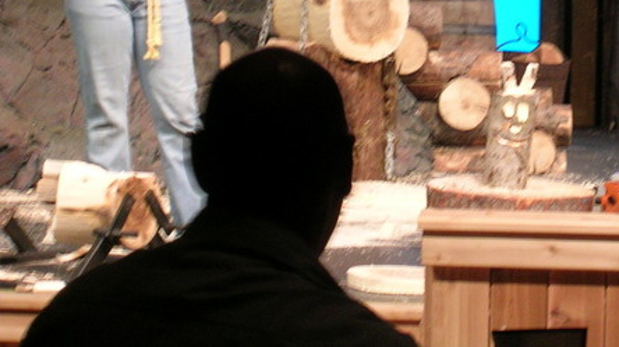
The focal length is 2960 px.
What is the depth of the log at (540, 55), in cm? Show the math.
Opposite edges: (509, 53), (565, 60)
True size ≈ 23.3 cm
Size in the image = √((565 − 509)² + (60 − 53)²) = 56 px
Depth = focal length × true size ÷ size in the image = 2960 × 23.3 ÷ 56 = 1231.6 cm
